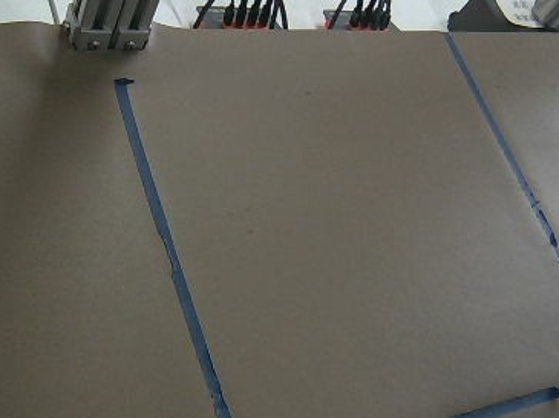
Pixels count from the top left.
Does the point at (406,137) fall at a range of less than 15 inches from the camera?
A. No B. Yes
A
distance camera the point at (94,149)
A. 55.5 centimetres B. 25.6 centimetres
A
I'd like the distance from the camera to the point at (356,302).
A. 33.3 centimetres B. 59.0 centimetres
B
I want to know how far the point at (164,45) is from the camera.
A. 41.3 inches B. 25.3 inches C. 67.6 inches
B
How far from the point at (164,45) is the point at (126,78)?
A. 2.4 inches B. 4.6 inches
A
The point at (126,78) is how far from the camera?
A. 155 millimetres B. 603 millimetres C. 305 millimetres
B
